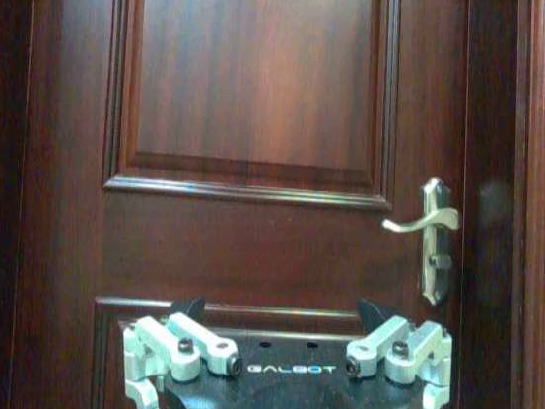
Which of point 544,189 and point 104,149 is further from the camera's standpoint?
point 104,149

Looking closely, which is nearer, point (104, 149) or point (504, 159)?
point (504, 159)

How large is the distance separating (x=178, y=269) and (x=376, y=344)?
1.282 ft

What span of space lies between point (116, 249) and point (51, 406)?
0.192m

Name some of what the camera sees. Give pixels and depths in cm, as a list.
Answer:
- silver door handle (426, 228): 48.9 cm

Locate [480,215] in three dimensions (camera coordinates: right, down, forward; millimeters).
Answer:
(301, 12, 467)

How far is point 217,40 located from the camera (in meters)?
0.489

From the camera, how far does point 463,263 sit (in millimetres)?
493

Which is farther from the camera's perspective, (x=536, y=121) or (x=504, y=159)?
(x=504, y=159)

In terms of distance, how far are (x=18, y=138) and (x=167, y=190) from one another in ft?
0.693

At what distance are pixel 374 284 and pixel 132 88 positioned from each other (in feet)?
1.413

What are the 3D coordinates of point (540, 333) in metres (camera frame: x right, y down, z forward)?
(0.323, 0.117, 0.392)

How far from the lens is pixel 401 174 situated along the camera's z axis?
0.503m

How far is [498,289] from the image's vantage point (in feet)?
1.416

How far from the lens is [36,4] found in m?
0.464

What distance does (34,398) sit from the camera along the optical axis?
1.494 ft

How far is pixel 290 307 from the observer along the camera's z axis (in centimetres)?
48.6

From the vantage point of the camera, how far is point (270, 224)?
19.14 inches
